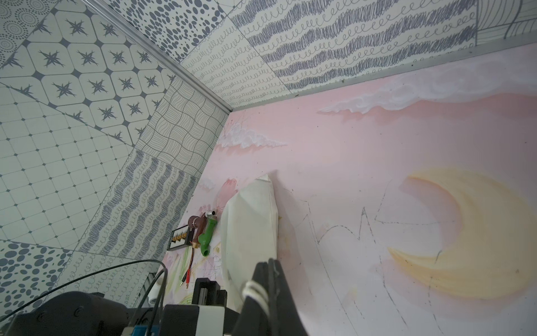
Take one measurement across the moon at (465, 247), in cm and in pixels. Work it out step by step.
Physical size: about 14.2 cm
Endpoints: (452, 294), (487, 177)
Size in pixels = sqrt((487 - 452)^2 + (294 - 177)^2) = 122 px
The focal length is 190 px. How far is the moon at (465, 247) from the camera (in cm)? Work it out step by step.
Depth = focal length * physical size / size in pixels = 190 * 14.2 / 122 = 22.1 cm
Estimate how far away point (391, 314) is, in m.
0.244
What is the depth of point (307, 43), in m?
0.439
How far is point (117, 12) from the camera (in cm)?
61.3
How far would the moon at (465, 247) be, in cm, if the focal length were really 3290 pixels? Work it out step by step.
Depth = focal length * physical size / size in pixels = 3290 * 14.2 / 122 = 382.9 cm
